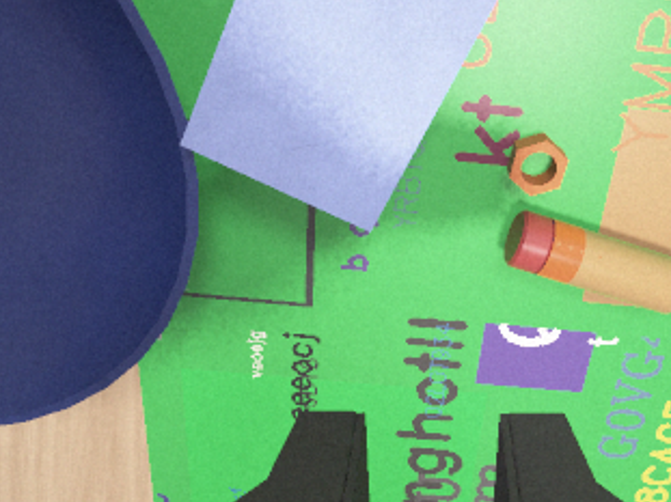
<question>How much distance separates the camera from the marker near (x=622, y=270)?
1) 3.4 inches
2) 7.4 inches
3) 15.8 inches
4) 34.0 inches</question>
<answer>2</answer>
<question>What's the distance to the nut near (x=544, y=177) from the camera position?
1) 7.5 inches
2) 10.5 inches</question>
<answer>1</answer>
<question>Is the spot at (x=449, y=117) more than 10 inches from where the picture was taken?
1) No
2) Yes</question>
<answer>1</answer>
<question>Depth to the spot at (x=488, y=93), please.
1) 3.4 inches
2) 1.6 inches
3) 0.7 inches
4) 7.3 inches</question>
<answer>4</answer>
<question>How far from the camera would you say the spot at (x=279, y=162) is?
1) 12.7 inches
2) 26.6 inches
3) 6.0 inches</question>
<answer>3</answer>
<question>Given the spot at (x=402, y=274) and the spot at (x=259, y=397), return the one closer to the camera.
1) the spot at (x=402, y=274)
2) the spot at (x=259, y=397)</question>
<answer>1</answer>
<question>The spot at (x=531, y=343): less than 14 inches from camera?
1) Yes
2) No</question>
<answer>1</answer>
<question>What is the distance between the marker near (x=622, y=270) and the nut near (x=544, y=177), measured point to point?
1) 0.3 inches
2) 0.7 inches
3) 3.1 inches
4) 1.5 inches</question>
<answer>4</answer>
